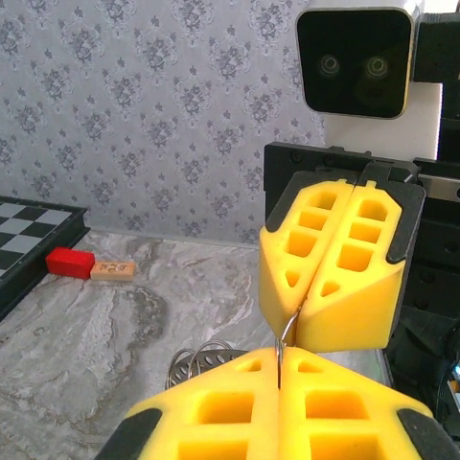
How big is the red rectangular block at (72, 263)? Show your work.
Real size ~ 6.6 cm
Edge pixels: (46, 258), (91, 267)
Size in pixels = sqrt((91 - 46)**2 + (267 - 258)**2) = 46 px
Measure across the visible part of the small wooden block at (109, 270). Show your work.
Real size ~ 6.1 cm
Edge pixels: (91, 270), (133, 270)
Size in pixels = 133 - 91 = 42 px
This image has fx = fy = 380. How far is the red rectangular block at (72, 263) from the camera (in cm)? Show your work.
Depth = focal length * real size / size in pixels = 380 * 6.6 / 46 = 54.5 cm
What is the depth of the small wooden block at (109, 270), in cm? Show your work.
Depth = focal length * real size / size in pixels = 380 * 6.1 / 42 = 55.2 cm
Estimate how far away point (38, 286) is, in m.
0.538
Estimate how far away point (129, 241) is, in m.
0.654
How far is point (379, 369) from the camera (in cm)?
47.8
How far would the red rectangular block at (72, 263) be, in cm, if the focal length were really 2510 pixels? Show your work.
Depth = focal length * real size / size in pixels = 2510 * 6.6 / 46 = 360.1 cm
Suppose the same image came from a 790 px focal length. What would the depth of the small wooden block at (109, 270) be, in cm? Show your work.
Depth = focal length * real size / size in pixels = 790 * 6.1 / 42 = 114.7 cm
